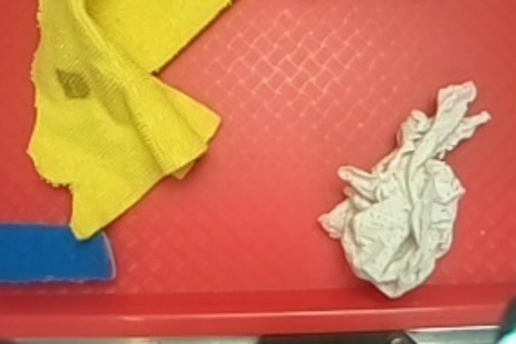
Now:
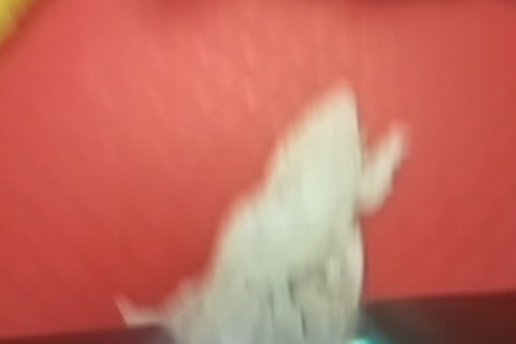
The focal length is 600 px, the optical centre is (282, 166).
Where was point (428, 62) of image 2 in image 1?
[447, 9]
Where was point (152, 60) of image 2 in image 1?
[309, 10]
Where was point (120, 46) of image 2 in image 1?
[292, 3]
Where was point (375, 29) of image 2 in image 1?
out of view
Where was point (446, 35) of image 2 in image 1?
out of view
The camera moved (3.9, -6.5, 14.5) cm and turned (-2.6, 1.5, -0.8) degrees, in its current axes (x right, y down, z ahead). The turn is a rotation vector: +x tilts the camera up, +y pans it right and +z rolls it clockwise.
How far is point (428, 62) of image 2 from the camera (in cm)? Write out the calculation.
Match in image 1: (447, 9)
Lens distortion: small
With the camera's turn undone = (447, 9) rotated by (2.6, -1.5, 0.8) degrees = (435, -17)
Disparity in y = -17 - 62 = -79 px
Pixels from centre = -17 - 166 = -183 px
Depth = (focal length * move down - pixels from centre * move ahead) / disparity = (600 * (-6.5) - (-183) * 14.5) / (-79) = (-3900 - (-2653.5)) / (-79) = -1246.5 / (-79) = 15.8 cm
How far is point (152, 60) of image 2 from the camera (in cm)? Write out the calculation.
Match in image 1: (309, 10)
Lens distortion: small
With the camera's turn undone = (309, 10) rotated by (2.6, -1.5, 0.8) degrees = (296, -19)
Disparity in x = 296 - 152 = 144 px
Pixels from centre = 296 - 282 = 14 px
Depth = (focal length * move right - pixels from centre * move ahead) / disparity = (600 * 3.9 - 14 * 14.5) / 144 = (2340 - 203) / 144 = 2137 / 144 = 14.8 cm
